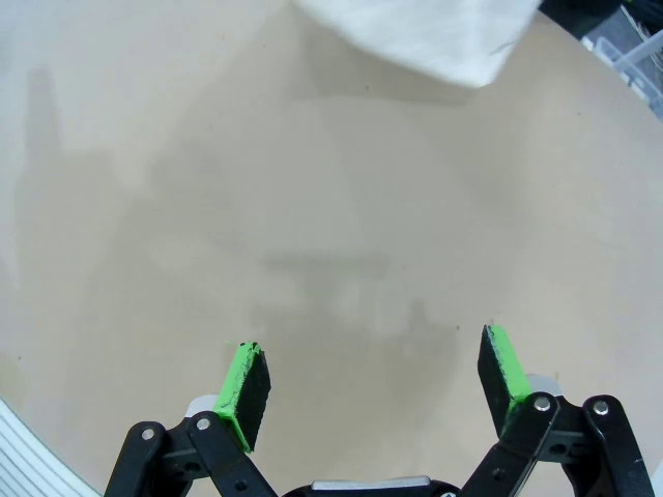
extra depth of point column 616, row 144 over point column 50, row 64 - 5 cm
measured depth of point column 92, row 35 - 26 cm
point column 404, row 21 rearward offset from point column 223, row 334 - 6 cm
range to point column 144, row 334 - 23 cm
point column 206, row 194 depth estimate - 25 cm
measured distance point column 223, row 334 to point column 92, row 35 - 30 cm
